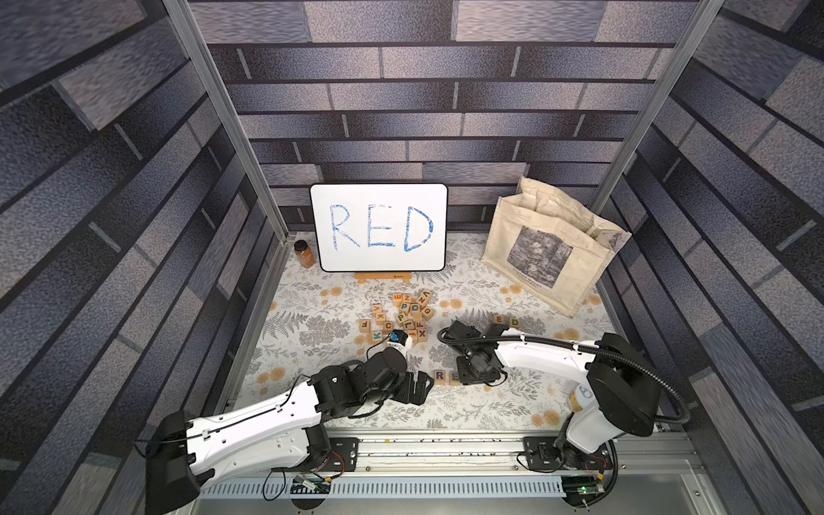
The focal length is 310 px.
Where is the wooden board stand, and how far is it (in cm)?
(406, 277), 105.8 cm
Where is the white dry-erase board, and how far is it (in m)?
(362, 227), 0.984 m
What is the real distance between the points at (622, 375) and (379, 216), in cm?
72.5
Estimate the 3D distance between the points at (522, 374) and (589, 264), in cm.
35.9
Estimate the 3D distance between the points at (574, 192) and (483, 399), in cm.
79.6
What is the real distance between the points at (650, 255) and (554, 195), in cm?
32.0
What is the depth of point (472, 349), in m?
0.65
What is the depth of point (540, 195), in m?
0.97
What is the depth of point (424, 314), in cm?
97.6
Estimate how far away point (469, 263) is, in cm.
114.1
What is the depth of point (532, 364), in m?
0.56
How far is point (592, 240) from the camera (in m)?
0.82
